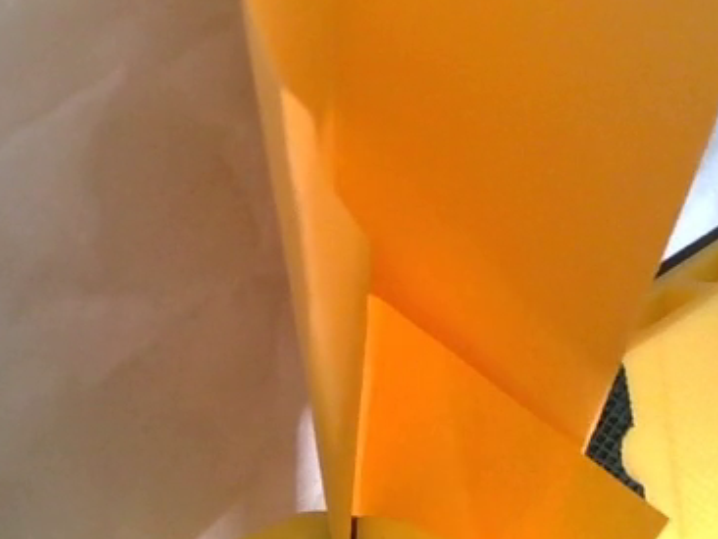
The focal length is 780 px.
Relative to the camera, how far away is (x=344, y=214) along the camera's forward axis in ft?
0.311

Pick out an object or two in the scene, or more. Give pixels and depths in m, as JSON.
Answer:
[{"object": "paper", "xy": [512, 91], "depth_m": 0.085}]

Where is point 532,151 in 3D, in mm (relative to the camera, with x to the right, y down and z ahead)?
(19, -13, 87)

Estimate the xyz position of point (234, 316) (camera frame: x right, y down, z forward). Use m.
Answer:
(-0.016, 0.006, 0.101)

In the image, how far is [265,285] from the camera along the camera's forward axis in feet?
0.342

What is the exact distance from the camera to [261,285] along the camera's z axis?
0.104 m

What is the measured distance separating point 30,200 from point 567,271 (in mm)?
61

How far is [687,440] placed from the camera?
10.0cm

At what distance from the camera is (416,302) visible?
10.0cm

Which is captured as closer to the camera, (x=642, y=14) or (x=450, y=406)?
(x=642, y=14)

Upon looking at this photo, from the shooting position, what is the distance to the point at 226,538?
10.3cm

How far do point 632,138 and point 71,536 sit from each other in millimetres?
77

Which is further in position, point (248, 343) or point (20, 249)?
point (248, 343)

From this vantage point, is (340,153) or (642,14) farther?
(340,153)

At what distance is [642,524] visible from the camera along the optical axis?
9.9 cm

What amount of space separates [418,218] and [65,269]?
0.042 meters

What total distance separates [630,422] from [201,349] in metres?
0.056

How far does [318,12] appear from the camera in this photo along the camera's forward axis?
88mm
